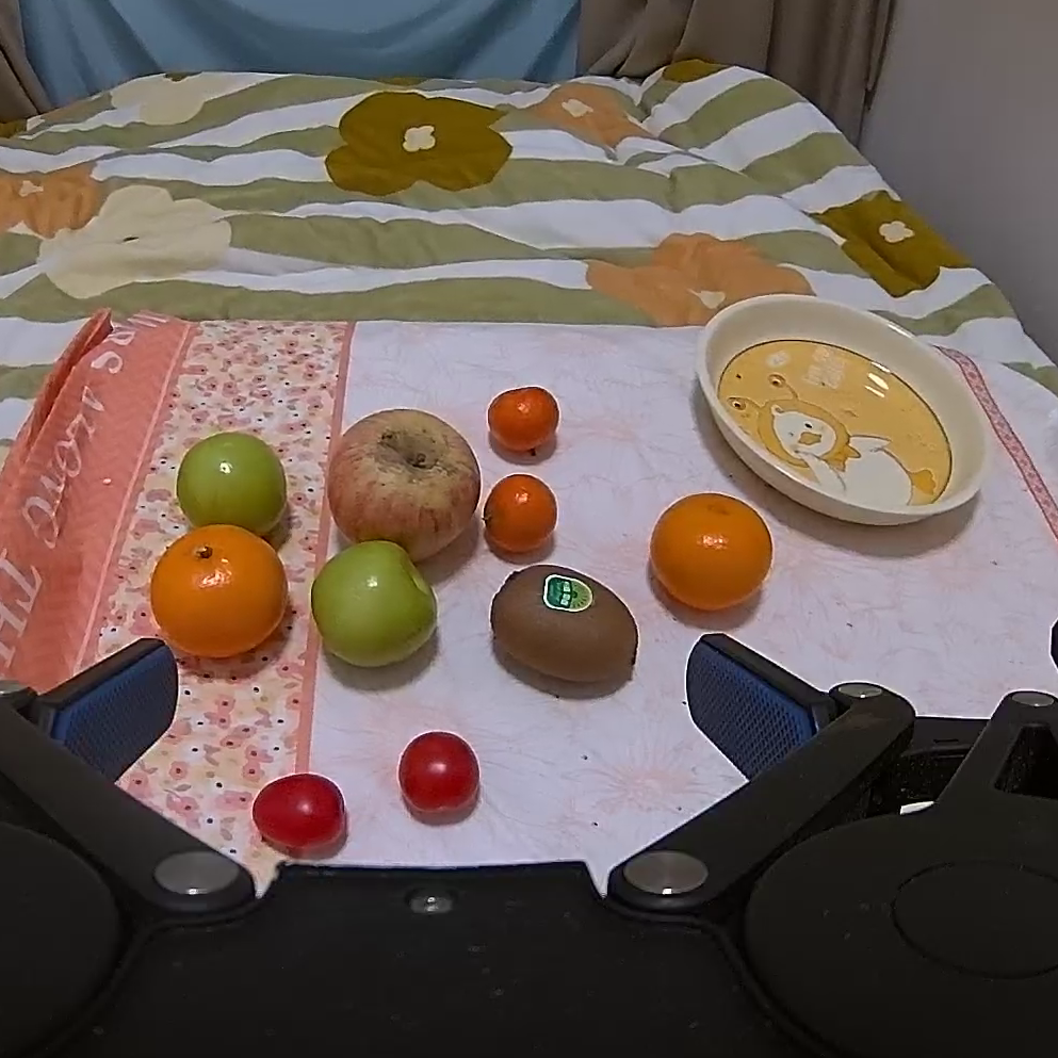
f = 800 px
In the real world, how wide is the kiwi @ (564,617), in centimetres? Around 6.6 centimetres, I'd say.
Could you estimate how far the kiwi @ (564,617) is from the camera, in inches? I'd estimate 12.7 inches.
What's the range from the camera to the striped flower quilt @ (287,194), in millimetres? 1001 millimetres.
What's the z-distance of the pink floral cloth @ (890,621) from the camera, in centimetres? Depth: 35.5 centimetres.
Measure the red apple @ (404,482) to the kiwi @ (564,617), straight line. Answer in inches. roughly 3.5 inches
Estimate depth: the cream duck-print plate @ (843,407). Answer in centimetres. The cream duck-print plate @ (843,407) sits about 46.1 centimetres away.
